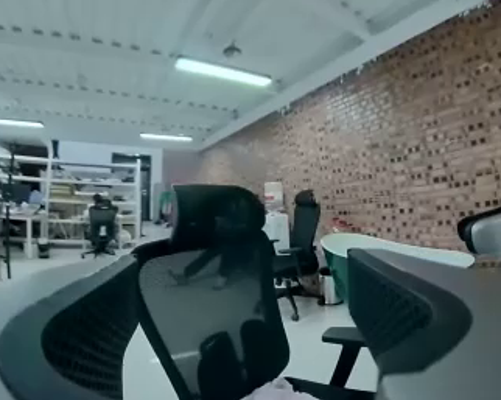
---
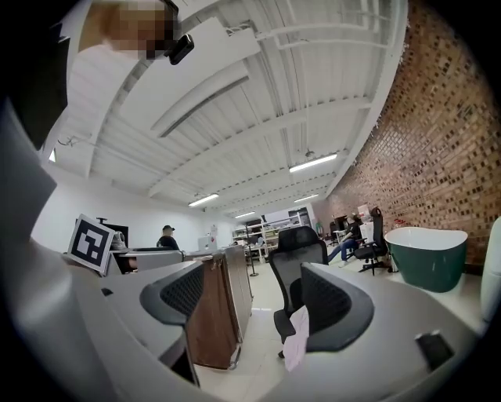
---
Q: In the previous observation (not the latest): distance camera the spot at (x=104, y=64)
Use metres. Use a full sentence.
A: Judging by eye, the spot at (x=104, y=64) is 2.59 metres from the camera.
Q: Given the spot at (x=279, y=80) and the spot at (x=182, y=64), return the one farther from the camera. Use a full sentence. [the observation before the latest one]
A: Ranking the spot at (x=279, y=80) and the spot at (x=182, y=64) by depth, the farther comes out as the spot at (x=279, y=80).
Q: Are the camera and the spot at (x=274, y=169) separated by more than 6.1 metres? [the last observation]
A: no
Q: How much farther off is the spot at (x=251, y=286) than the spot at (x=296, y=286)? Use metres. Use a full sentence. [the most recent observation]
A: Relative to the spot at (x=296, y=286), the spot at (x=251, y=286) is further back by 1.81 metres.
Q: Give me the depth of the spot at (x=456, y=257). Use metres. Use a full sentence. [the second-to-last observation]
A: Seen from the camera, the spot at (x=456, y=257) lies at a depth of 1.53 metres.
